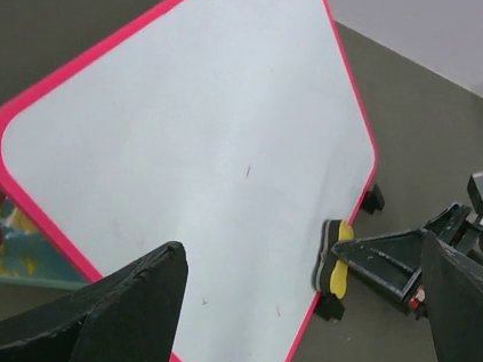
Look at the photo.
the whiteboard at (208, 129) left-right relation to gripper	Left.
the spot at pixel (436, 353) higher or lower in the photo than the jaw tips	Lower.
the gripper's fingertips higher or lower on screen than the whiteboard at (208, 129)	Lower.
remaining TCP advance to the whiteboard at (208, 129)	14.0 cm.
